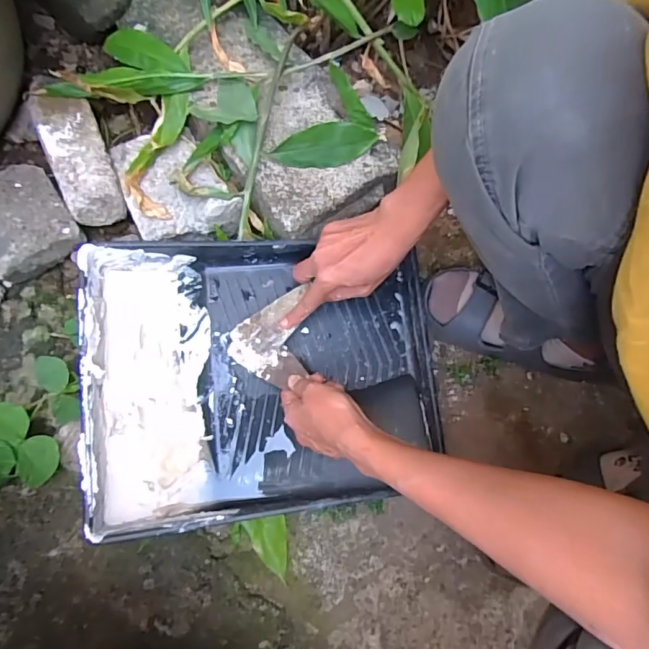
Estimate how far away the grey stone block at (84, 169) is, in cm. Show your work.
Endpoints: (52, 96), (101, 227)
Physical size: about 16.2 cm
Size in pixels = sqrt((101 - 52)^2 + (227 - 96)^2) = 140 px
Focal length: about 480 px
Depth = focal length * physical size / size in pixels = 480 * 16.2 / 140 = 55.5 cm
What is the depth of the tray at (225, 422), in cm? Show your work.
Endpoints: (81, 394), (438, 394)
Physical size: about 37.3 cm
Size in pixels = 438 - 81 = 357 px
Depth = focal length * physical size / size in pixels = 480 * 37.3 / 357 = 50.2 cm
